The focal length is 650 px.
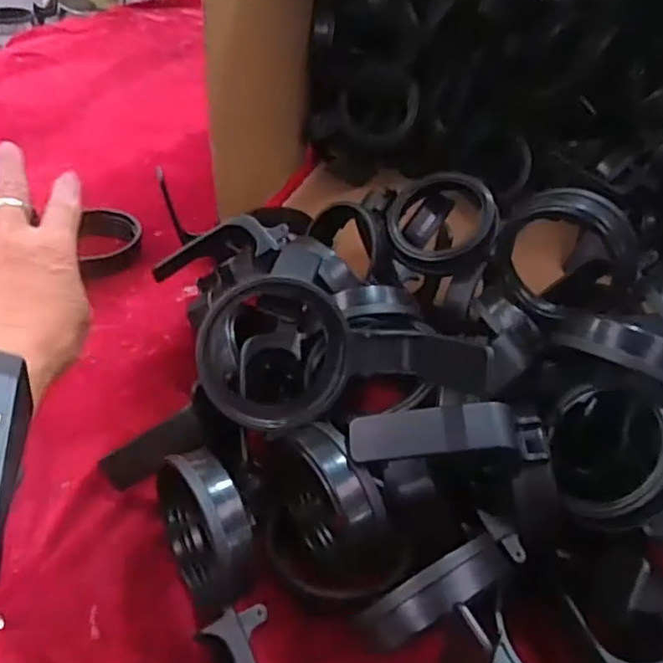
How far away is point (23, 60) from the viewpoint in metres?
0.83

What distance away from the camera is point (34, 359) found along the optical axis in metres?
0.31

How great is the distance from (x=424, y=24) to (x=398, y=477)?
1.343 feet

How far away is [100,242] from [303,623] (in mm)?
344

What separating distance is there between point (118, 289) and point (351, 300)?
21.8cm

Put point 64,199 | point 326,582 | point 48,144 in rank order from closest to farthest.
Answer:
point 326,582 → point 64,199 → point 48,144

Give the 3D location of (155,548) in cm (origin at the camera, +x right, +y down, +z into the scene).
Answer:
(-8.7, 10.8, 32.4)

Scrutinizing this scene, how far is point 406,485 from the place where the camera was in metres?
0.29

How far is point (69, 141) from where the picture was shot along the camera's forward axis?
67.0cm

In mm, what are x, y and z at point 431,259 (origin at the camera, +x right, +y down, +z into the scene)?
(66, -48, 429)

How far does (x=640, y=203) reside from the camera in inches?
20.66

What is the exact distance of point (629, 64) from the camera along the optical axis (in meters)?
0.51

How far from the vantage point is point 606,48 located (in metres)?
0.51

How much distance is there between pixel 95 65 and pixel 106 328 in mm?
530

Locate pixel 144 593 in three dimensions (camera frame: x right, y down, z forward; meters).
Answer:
(-0.088, 0.124, 0.309)

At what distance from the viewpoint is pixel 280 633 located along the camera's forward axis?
0.29 m

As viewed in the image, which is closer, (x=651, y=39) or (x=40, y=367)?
(x=40, y=367)

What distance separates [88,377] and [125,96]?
0.47 m

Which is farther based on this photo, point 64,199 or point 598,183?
point 598,183

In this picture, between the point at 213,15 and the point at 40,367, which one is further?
the point at 213,15

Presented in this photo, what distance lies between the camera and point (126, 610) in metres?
0.30

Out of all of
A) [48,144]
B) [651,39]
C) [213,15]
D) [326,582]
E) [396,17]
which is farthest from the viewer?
[48,144]

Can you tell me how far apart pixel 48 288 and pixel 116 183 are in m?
0.31
